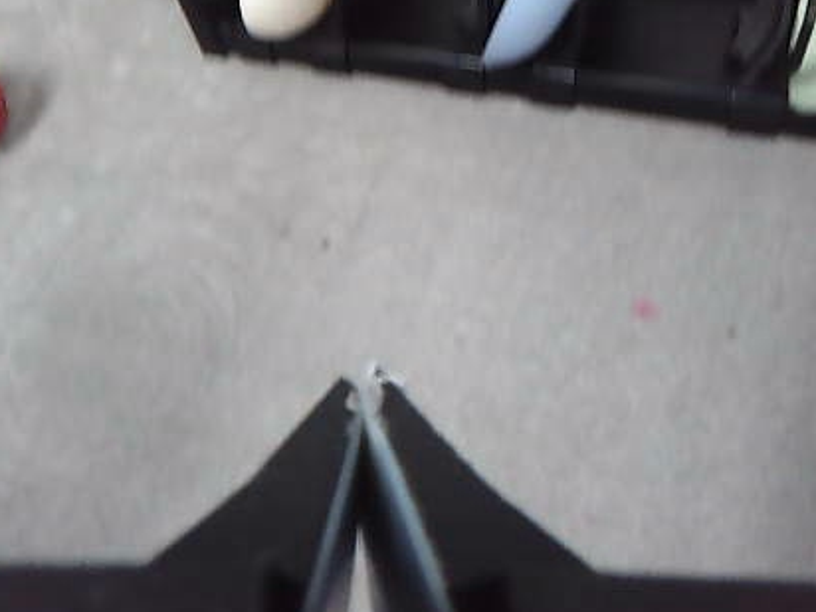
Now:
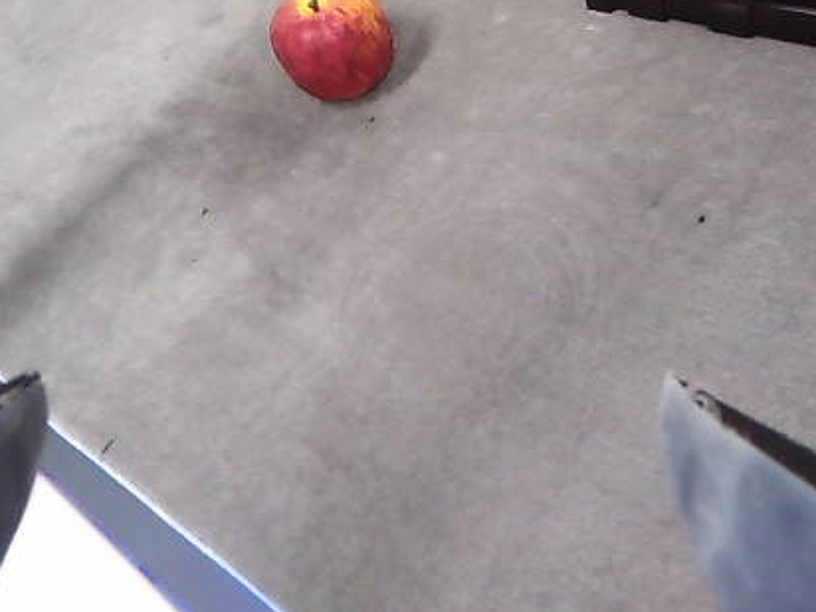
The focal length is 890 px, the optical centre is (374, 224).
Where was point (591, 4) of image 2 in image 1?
[205, 52]
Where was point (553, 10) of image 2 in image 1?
[171, 59]
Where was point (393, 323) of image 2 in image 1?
[33, 395]
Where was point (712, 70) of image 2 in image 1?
[320, 107]
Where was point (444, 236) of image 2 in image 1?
[81, 295]
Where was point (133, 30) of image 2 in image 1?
out of view
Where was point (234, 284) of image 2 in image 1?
out of view
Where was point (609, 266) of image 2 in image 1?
[247, 300]
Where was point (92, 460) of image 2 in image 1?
out of view
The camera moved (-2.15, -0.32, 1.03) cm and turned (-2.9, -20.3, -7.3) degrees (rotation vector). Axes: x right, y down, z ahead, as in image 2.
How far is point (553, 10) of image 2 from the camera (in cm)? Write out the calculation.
Same point in image 1: (171, 59)
Lens distortion: small
Corrected for the turn = (171, 59) rotated by (2.9, 20.3, 7.3) degrees = (515, 10)
Disparity in x = 515 − 553 = -38 px
Pixels from centre = 515 − 374 = 141 px
Depth = (focal length × move right − pixels from centre × move ahead) / disparity = (890 × (-2.15) − 141 × 1.03) / (-38) = (-1913.5 − 145.23) / (-38) = -2058.73 / (-38) = 54.2 cm
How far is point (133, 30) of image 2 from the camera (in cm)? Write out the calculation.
Same point in image 1: out of view, so can't triangulate
Depth ≈ 72.7 cm
